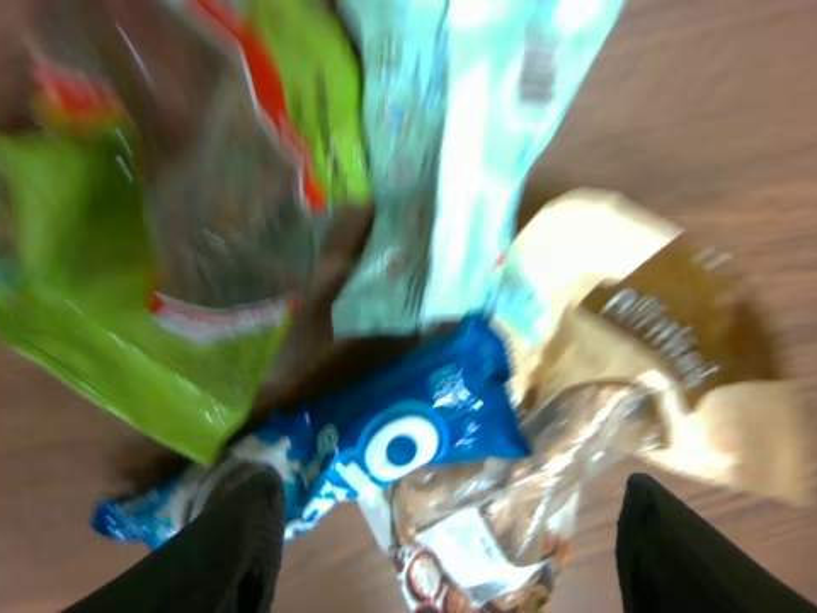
Moving straight along its axis, the tool tip reaches the level of the green packet at (21,201) after 9.3 cm.
Getting the TCP in line with the green packet at (21,201) takes 12.9 cm to the left and 2.8 cm up.
